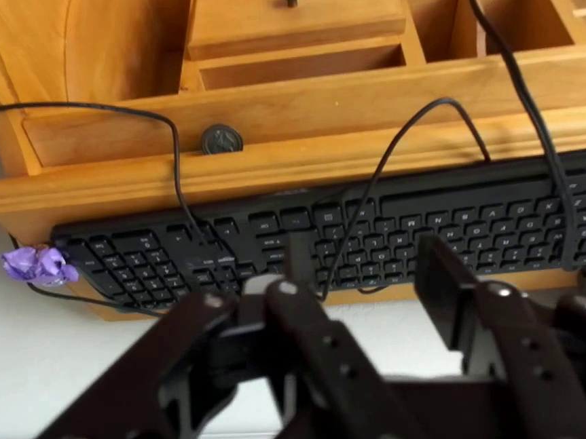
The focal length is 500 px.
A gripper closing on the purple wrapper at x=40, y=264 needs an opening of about 30 mm.
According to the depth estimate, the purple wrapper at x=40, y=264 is 391 mm from the camera.
